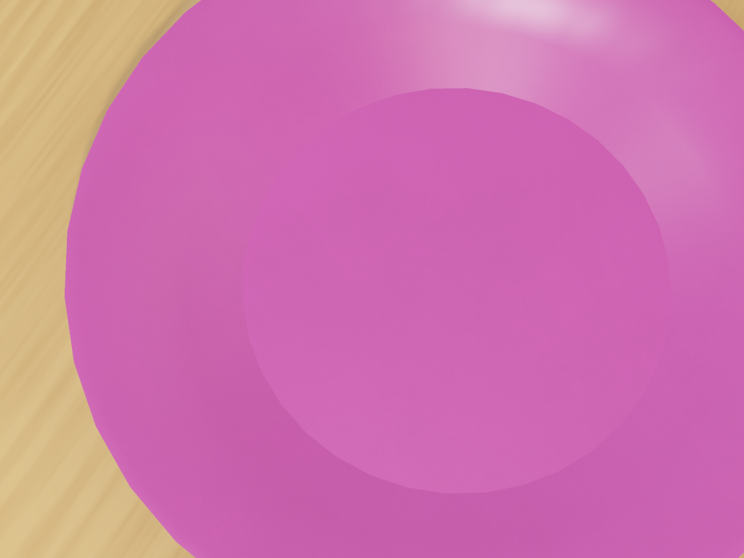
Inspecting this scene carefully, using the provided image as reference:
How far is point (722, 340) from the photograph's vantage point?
37.3 cm

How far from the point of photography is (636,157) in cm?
39.2

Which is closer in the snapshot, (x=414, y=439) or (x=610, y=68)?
(x=414, y=439)

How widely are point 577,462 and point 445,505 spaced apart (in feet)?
0.105

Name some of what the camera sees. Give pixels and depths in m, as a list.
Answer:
- plate (423, 279): 0.383 m

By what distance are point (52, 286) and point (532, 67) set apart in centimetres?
12.9

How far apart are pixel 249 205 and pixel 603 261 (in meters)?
0.086

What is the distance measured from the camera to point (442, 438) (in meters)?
0.370

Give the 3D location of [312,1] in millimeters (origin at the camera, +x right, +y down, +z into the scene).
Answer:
(-14, -68, 393)

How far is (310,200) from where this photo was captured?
38.9 cm

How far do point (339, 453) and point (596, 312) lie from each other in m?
0.069

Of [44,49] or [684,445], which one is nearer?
[684,445]

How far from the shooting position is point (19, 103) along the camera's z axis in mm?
402

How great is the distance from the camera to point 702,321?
0.377 metres

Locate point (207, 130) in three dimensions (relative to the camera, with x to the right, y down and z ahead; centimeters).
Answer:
(-3.9, -3.6, 38.6)

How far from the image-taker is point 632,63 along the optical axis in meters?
0.393

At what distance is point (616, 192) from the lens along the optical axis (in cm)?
39.1
